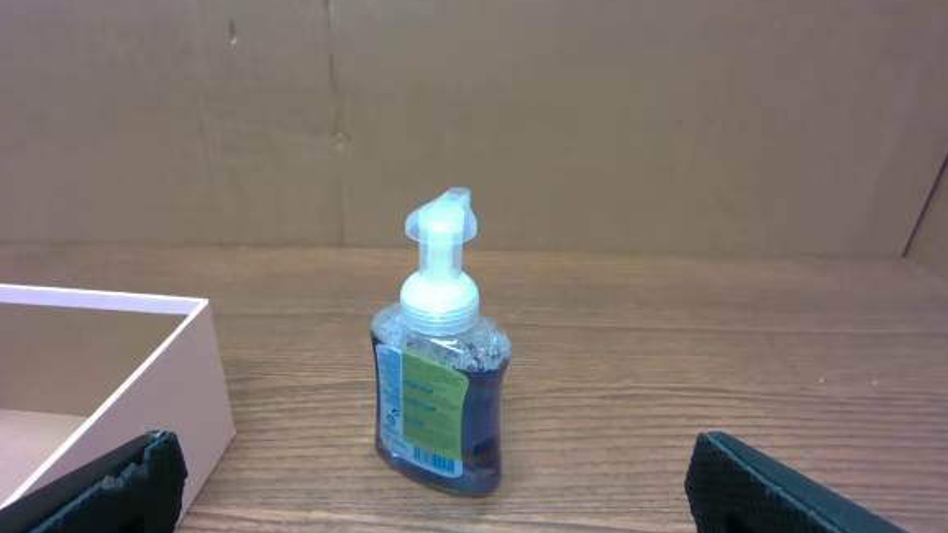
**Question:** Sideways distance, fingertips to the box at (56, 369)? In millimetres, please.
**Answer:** Left by 246 mm

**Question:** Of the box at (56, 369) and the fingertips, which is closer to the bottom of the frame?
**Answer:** The fingertips

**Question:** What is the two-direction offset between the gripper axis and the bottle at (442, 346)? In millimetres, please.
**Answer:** Right by 6 mm, down by 80 mm

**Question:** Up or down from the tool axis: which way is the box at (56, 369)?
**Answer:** Down

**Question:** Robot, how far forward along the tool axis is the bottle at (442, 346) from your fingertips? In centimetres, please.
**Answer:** 16.2 cm

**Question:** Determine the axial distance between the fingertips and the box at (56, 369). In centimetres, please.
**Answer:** 21.5 cm

